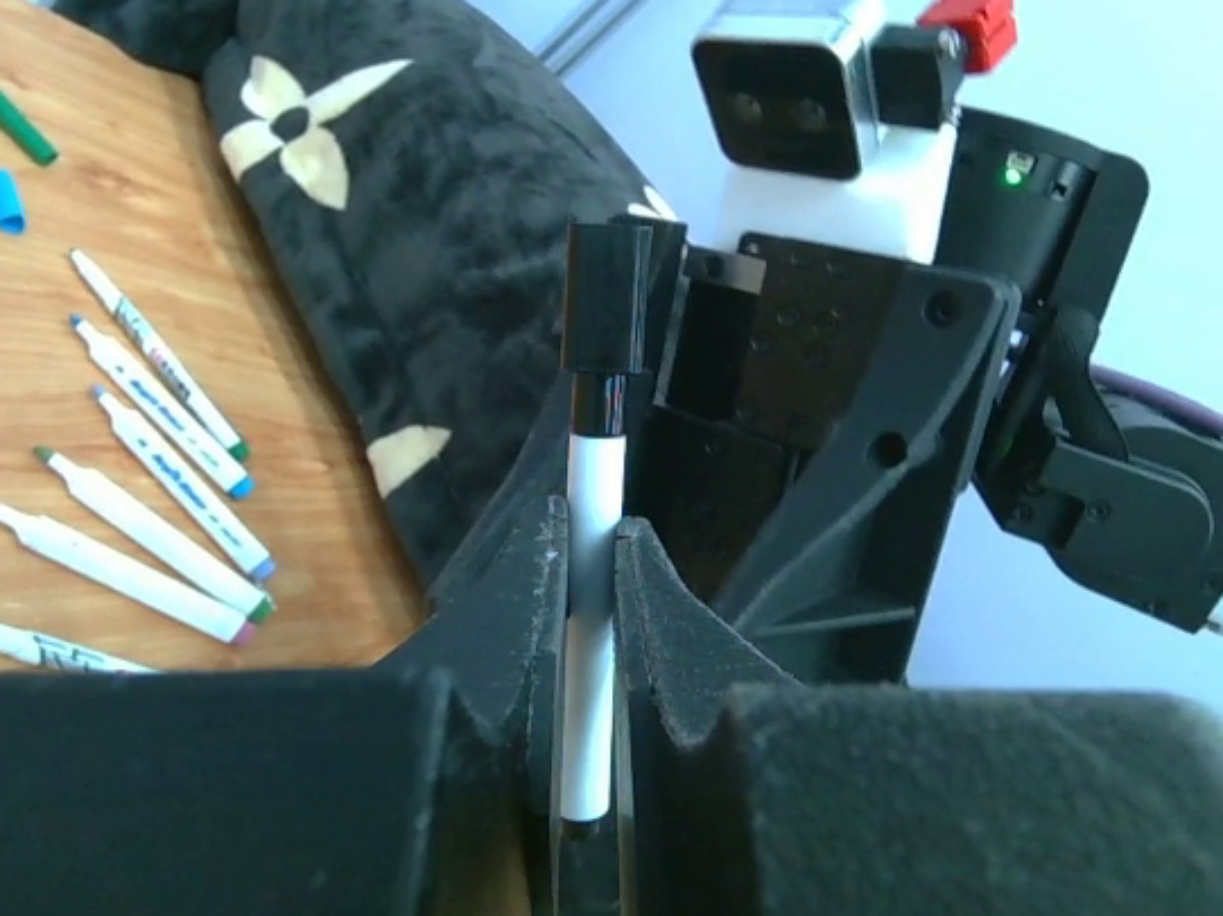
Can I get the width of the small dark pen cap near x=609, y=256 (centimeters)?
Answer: Looks like 1.2 centimeters.
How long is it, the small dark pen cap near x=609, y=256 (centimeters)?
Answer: Maybe 2.2 centimeters.
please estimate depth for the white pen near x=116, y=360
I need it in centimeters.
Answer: 39.9 centimeters.
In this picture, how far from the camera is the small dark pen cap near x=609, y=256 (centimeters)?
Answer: Somewhere near 13.1 centimeters.
